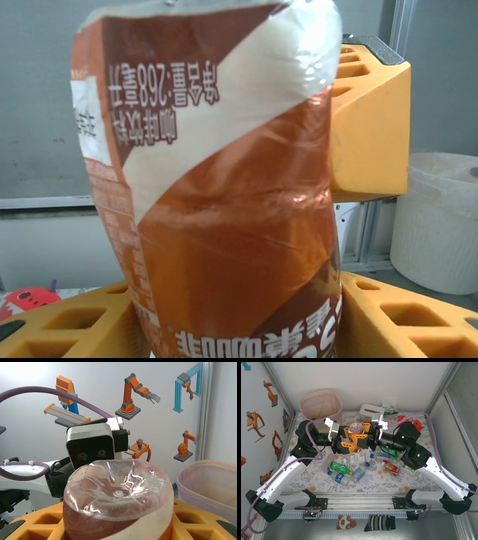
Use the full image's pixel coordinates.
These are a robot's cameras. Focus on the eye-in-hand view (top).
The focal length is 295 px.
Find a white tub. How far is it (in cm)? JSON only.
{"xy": [441, 224], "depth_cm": 66.2}
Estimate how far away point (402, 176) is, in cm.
7.2
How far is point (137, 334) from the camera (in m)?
0.078
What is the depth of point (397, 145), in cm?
6.8
